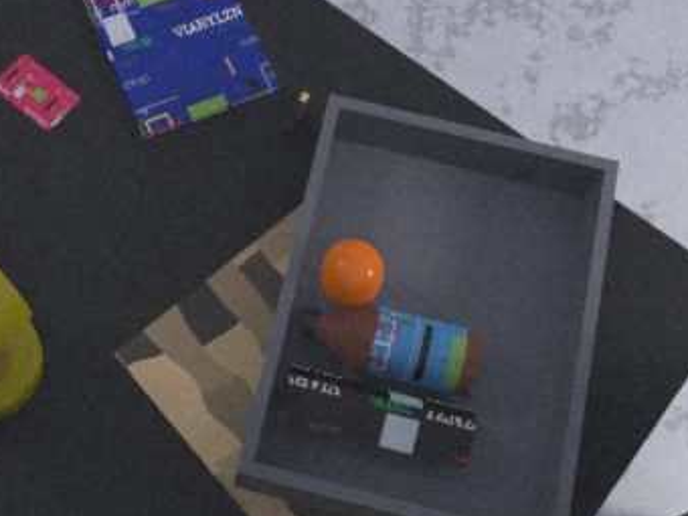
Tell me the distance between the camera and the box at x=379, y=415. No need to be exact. approx. 1.2 m
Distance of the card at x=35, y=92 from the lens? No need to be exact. approx. 1.4 m
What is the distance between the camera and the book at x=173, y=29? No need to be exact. approx. 1.4 m
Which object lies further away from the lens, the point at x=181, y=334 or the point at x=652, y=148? the point at x=652, y=148
